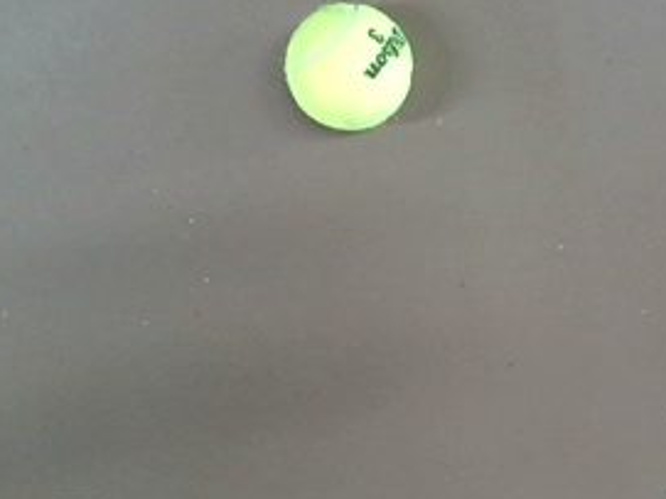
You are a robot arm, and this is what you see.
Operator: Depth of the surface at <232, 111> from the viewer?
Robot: 560mm
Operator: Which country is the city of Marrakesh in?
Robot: Marrakesh is in Morocco.
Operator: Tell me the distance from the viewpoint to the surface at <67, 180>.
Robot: 585mm
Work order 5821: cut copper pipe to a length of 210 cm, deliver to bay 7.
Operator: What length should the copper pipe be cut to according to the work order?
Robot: The copper pipe should be cut to 210 cm.
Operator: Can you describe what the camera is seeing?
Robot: A bright yellow-green tennis ball with dark lettering and a number 3 sits near the top of the view. The rest of the scene is a mostly empty grey surface with a few tiny specks and some soft shadows.
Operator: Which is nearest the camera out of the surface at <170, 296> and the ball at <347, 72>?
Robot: the ball at <347, 72>
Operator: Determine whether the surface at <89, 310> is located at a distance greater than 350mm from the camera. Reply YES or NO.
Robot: YES
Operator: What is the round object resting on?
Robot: A plain grey surface
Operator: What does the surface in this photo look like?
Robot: It is a flat, dull grey surface with a few small light and dark specks on it.
